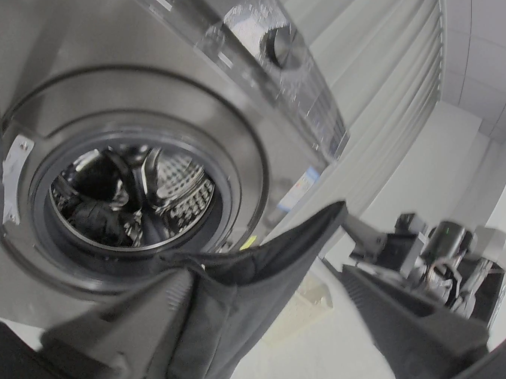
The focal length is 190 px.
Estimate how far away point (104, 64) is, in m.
0.141
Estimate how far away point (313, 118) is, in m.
0.318
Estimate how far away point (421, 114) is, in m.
1.887
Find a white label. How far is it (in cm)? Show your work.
Location: (310, 177)
Edge pixels: (281, 209), (316, 171)
Apparent size = √((316 - 281)² + (209 - 171)²) = 52 px
Actual size ≈ 11.7 cm
Distance = focal length × actual size / apparent size = 190 × 11.7 / 52 = 42.8 cm
